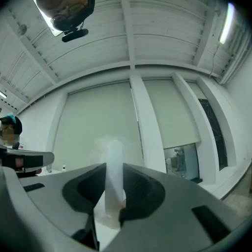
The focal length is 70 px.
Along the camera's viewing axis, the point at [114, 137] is 1.0 m out.
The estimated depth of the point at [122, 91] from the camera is 1.4 m.
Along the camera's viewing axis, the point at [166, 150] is 1.0 m out.
